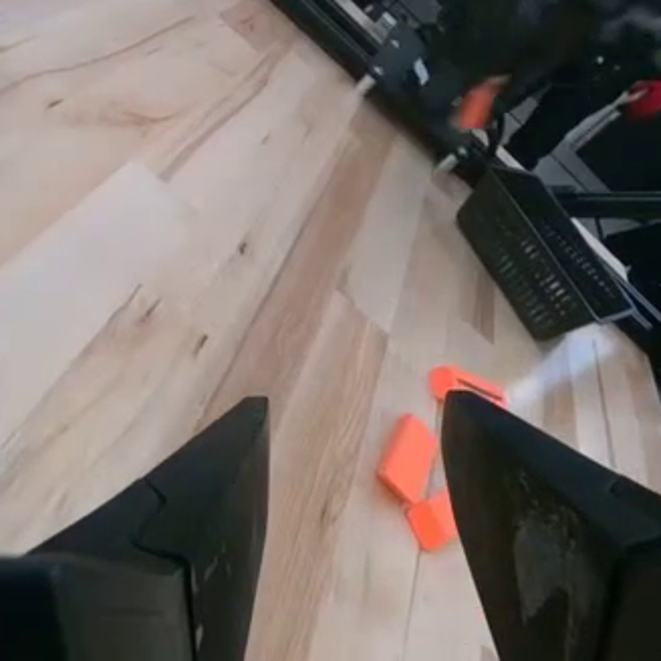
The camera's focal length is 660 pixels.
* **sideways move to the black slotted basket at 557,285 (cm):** right: 18.3
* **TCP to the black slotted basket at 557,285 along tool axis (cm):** 38.3
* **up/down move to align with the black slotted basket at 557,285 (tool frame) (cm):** down: 10.2
